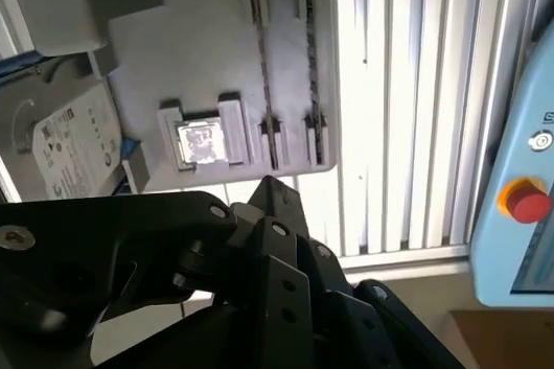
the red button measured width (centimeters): 3.2
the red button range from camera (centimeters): 31.9
